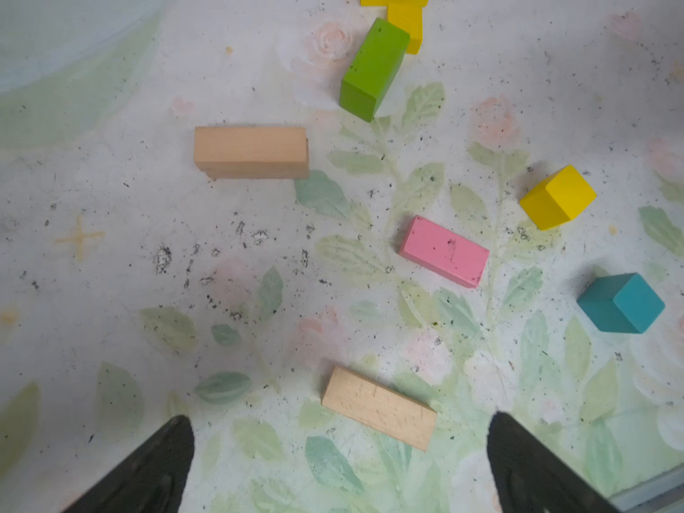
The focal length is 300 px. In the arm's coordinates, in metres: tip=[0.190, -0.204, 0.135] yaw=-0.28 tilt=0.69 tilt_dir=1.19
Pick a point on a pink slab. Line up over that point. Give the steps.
Pink slab: at (445, 252)
Spot straight below the gripper: (324, 378)
Error right in the picture ≈ 0.086 m
Error up in the picture ≈ 0.082 m
Picture right, in the arm's axes = (cos(yaw), sin(yaw)) = (cos(-0.28), sin(-0.28)) = (0.961, -0.276)
Picture up, in the arm's axes = (-sin(yaw), cos(yaw)) = (0.276, 0.961)
Move = error right × picture right + error up × picture up = 0.086 × (0.961, -0.276) + 0.082 × (0.276, 0.961) = (0.105, 0.055) m
Goal = tip + move = (0.190, -0.204) + (0.105, 0.055) = (0.295, -0.149) m
Length of the move = √(0.105² + 0.055²) = 0.119 m
Lined up before moving (within 0.02 m)? 0.119 ≥ 0.02, so no
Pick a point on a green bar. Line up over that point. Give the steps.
Green bar: at (369, 76)
Spot straight below the gripper: (324, 378)
Error right in the picture ≈ 0.030 m
Error up in the picture ≈ 0.201 m
Picture right, in the arm's axes = (cos(yaw), sin(yaw)) = (cos(-0.28), sin(-0.28)) = (0.961, -0.276)
Picture up, in the arm's axes = (-sin(yaw), cos(yaw)) = (0.276, 0.961)
Move = error right × picture right + error up × picture up = 0.030 × (0.961, -0.276) + 0.201 × (0.276, 0.961) = (0.084, 0.185) m
Goal = tip + move = (0.190, -0.204) + (0.084, 0.185) = (0.274, -0.019) m
Length of the move = √(0.084² + 0.185²) = 0.203 m
Lined up before moving (within 0.02 m)? 0.203 ≥ 0.02, so no
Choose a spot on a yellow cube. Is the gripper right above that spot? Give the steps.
Yellow cube: at (559, 198)
Spot straight below the gripper: (324, 378)
Error right in the picture ≈ 0.167 m
Error up in the picture ≈ 0.118 m
Picture right, in the arm's axes = (cos(yaw), sin(yaw)) = (cos(-0.28), sin(-0.28)) = (0.961, -0.276)
Picture up, in the arm's axes = (-sin(yaw), cos(yaw)) = (0.276, 0.961)
Move = error right × picture right + error up × picture up = 0.167 × (0.961, -0.276) + 0.118 × (0.276, 0.961) = (0.193, 0.067) m
Goal = tip + move = (0.190, -0.204) + (0.193, 0.067) = (0.383, -0.137) m
Length of the move = √(0.193² + 0.067²) = 0.204 m
Lined up (within 0.02 m)? 0.204 ≥ 0.02, so no
